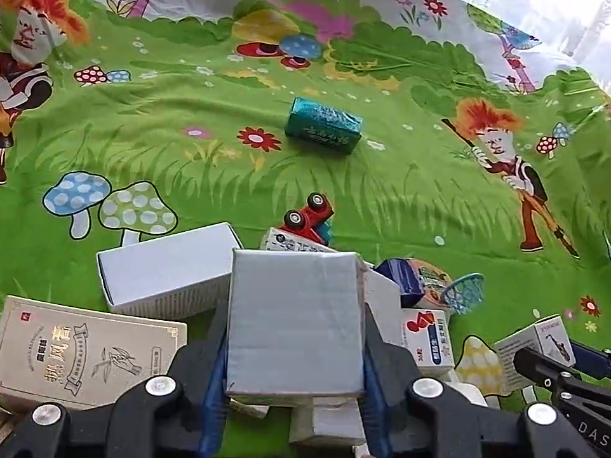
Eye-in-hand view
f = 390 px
Which half of the photo, left or right, would you crop off to keep the large beige box at (77, 359)?
[a] left
[b] right
[b] right
Is it false that the large beige box at (77, 359) sits right of the photo's centre?
[a] yes
[b] no
[a] yes
